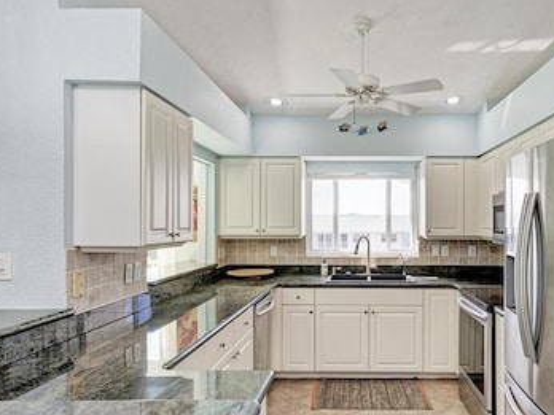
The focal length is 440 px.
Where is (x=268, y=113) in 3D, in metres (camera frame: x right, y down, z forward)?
(-0.06, -0.97, 4.65)

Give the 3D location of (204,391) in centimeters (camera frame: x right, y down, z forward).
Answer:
(-20, 53, 129)

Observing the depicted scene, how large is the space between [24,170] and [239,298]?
5.59ft

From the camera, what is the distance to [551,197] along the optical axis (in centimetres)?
162

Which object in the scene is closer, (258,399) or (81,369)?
(258,399)

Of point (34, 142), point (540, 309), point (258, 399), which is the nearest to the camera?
point (258, 399)

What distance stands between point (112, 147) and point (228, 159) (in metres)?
2.51

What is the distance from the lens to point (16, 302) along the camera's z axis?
2090 mm

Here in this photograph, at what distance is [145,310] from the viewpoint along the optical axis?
2.81 meters

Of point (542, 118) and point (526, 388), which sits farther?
point (542, 118)

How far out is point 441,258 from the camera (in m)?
4.45

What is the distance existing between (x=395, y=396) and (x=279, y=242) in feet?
6.70

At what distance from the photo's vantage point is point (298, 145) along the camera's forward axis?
15.2ft

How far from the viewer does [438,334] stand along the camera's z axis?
3797mm

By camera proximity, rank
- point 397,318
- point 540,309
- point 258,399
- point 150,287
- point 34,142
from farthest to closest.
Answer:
point 397,318
point 150,287
point 34,142
point 540,309
point 258,399

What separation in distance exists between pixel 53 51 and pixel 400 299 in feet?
10.4

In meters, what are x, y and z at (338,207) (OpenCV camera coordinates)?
(0.73, 0.00, 4.95)

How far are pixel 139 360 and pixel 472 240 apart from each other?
3675 mm

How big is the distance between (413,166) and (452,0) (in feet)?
8.83

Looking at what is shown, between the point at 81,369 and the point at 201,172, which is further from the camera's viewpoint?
the point at 201,172

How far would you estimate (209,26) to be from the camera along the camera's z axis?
2.82 meters

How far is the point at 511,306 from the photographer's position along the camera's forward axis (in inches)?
82.4

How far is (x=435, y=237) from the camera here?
13.8ft
